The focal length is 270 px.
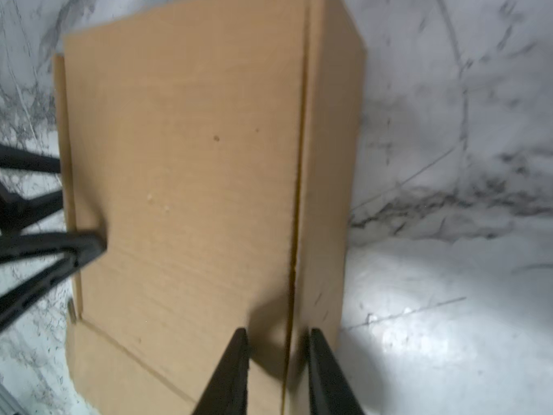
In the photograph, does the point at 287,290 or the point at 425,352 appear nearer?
the point at 287,290

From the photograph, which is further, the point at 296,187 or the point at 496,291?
the point at 496,291

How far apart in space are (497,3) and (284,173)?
0.303ft

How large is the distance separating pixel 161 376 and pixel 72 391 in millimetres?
303

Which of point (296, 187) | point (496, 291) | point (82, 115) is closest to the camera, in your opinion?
point (296, 187)

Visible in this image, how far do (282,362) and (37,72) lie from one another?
1.143 feet

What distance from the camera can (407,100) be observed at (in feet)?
0.352

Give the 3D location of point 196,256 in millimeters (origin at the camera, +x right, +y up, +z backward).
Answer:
(-31, -17, -108)

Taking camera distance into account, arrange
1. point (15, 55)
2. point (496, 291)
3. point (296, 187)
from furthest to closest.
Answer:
point (15, 55)
point (496, 291)
point (296, 187)

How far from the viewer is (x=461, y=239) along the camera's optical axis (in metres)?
0.105

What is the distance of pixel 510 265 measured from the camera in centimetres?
9.9

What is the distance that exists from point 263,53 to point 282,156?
3.0cm

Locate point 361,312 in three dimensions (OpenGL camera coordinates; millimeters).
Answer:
(40, -46, -131)

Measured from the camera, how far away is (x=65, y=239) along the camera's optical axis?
13.6cm

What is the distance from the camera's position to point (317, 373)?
0.075 meters

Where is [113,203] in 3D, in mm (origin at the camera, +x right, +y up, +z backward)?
(-79, 2, -134)

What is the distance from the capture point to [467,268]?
10.6 cm

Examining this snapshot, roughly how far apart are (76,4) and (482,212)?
314mm

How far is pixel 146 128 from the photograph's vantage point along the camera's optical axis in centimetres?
11.3

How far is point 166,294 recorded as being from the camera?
0.121 m

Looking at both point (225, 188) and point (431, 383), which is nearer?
point (225, 188)

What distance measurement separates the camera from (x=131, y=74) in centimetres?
11.4

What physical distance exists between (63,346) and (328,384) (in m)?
0.386
